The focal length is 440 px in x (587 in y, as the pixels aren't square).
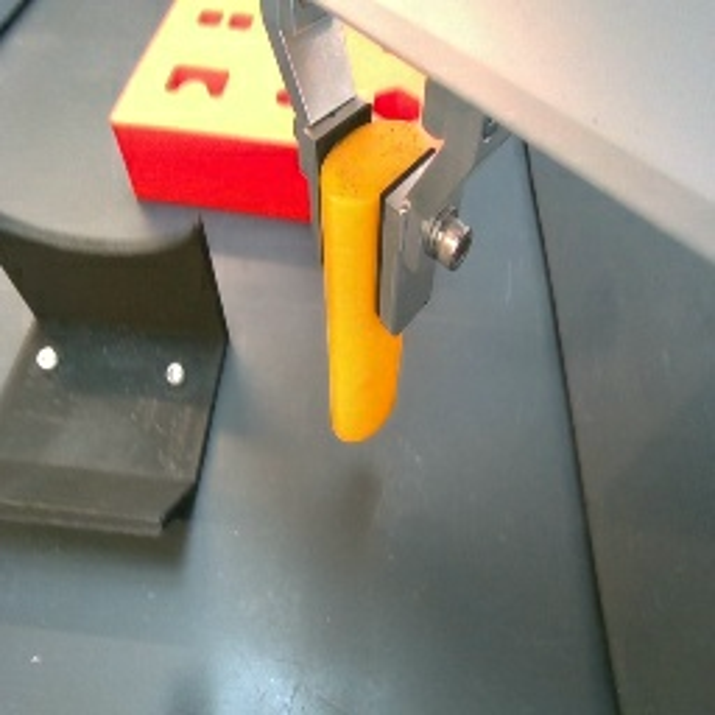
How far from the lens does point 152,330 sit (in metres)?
0.26

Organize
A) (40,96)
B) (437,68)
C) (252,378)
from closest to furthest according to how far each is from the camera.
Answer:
(437,68), (252,378), (40,96)

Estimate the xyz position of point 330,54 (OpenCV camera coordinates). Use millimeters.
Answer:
(-5, -66, 126)

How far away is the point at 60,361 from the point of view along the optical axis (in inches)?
9.97

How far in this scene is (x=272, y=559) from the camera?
217 millimetres

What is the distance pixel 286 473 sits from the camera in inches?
9.32

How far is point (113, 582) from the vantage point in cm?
21.0

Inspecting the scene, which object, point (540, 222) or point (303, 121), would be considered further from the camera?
point (540, 222)

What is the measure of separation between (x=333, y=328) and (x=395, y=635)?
11.9 cm

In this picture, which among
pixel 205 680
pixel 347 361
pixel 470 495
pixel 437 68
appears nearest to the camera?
pixel 437 68

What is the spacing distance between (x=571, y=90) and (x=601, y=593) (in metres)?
0.20

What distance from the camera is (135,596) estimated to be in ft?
0.68

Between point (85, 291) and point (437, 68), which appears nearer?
point (437, 68)

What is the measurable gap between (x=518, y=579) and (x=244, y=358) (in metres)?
0.18

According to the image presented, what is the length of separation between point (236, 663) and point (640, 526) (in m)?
0.20

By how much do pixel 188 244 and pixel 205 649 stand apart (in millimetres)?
145

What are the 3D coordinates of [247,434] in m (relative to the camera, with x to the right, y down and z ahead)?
(-0.058, 0.033, 0.246)

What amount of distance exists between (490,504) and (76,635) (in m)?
0.21

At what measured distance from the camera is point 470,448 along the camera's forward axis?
24.7 centimetres

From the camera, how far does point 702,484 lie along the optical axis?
192mm

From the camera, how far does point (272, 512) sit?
0.23 metres

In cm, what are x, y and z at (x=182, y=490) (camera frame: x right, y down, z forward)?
(-8.3, 4.9, 21.5)

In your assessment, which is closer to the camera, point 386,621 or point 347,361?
point 347,361
